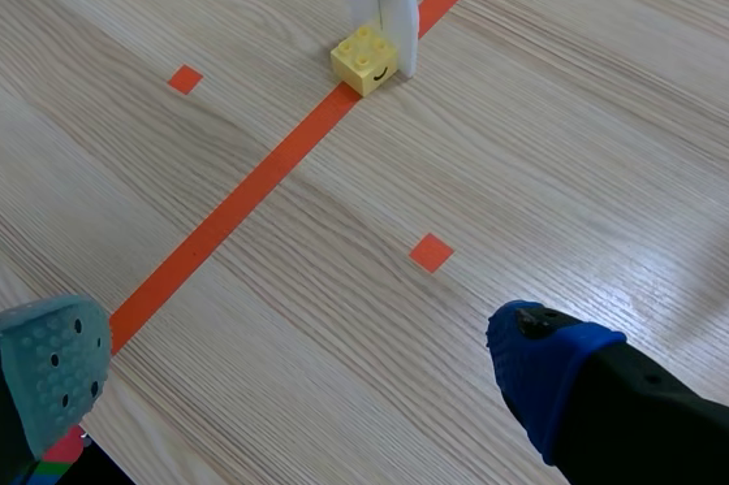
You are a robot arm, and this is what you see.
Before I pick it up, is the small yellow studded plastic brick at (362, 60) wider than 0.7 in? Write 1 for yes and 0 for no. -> 1
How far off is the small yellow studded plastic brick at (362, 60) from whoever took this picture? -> I'd estimate 0.335 m.
